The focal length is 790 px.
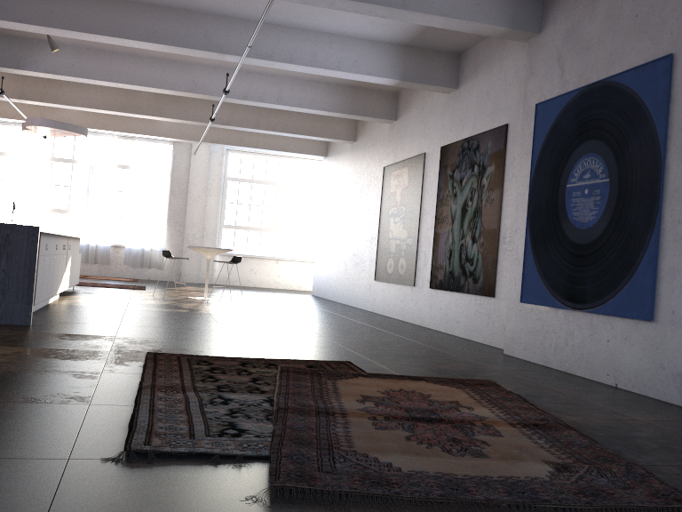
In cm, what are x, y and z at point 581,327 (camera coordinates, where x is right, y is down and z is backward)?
(219, 65, -707)

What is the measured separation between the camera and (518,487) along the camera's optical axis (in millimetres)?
3030

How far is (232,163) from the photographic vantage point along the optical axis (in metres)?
22.1

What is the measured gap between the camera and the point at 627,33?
6.73m

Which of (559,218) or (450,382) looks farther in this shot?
(559,218)

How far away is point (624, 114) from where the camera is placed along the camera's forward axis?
6.65 meters

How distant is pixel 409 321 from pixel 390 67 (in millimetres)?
3973

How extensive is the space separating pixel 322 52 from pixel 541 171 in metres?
4.03

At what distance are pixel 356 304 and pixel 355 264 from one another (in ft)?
2.81

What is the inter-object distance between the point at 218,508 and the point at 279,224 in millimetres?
19947

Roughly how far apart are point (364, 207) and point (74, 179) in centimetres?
921

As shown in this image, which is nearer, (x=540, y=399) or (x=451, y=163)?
(x=540, y=399)

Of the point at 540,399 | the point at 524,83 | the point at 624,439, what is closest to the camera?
the point at 624,439

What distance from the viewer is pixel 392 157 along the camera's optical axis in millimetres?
14118

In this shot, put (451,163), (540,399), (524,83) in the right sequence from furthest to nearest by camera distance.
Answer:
(451,163) > (524,83) > (540,399)

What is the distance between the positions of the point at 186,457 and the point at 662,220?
4.35 m

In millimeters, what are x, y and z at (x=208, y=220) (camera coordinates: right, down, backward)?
(-3622, -961, -21678)

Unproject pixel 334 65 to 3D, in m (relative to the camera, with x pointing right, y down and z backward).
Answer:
(-0.09, -2.61, -10.78)

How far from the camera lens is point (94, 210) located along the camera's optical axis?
20932 mm

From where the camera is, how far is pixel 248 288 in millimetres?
20841

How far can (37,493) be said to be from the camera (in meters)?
2.63

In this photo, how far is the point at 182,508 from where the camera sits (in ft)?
8.49

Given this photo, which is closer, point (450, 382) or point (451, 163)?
point (450, 382)
